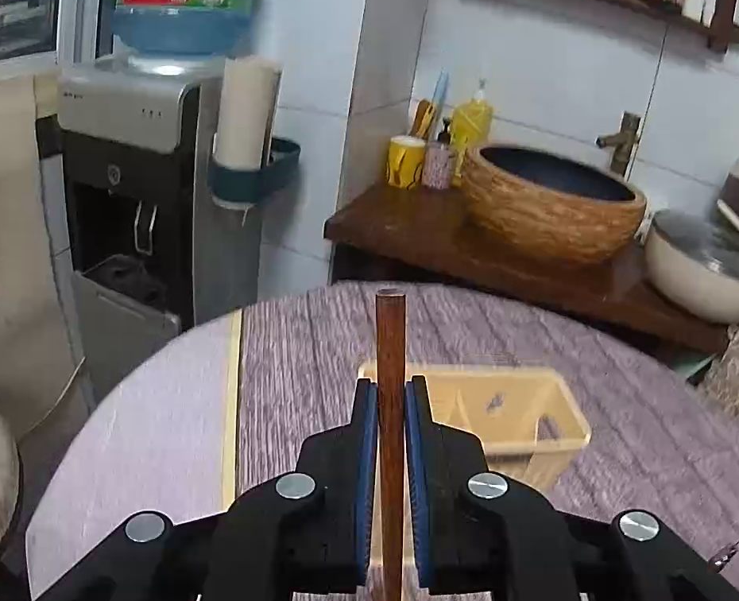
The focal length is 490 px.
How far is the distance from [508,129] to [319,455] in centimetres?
115.8

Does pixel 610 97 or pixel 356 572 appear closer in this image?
pixel 356 572

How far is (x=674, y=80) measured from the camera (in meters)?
0.898

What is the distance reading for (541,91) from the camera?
1032 millimetres

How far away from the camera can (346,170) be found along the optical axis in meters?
0.908

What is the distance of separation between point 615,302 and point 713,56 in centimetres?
70.0

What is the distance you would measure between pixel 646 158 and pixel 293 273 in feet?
2.893

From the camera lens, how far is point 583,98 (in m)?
1.003

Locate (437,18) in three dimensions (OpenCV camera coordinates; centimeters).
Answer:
(16.0, -68.1, 103.2)

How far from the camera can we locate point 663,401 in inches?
21.33

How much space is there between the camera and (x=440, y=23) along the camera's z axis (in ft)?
3.397

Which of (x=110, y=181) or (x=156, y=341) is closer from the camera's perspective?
(x=110, y=181)

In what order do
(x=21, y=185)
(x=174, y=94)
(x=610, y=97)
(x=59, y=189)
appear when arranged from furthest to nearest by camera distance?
1. (x=610, y=97)
2. (x=59, y=189)
3. (x=21, y=185)
4. (x=174, y=94)

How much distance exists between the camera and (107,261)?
3.003 feet

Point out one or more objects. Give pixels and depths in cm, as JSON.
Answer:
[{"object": "brown wooden chopstick", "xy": [388, 363], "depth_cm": 11.8}, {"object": "cream plastic utensil basket", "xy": [510, 419], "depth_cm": 33.7}]

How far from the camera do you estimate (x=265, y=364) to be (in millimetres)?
513

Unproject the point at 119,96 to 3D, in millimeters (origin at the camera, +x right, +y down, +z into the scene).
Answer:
(-393, -308, 638)

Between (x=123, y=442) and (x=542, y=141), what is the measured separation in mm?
1079
